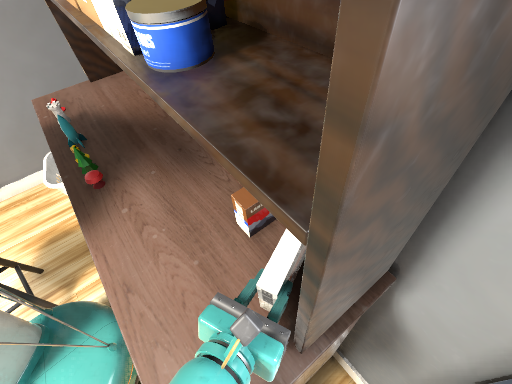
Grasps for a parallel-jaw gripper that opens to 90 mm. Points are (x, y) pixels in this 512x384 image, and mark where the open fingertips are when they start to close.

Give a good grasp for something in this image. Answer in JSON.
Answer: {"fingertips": [[84, 189], [109, 175]]}

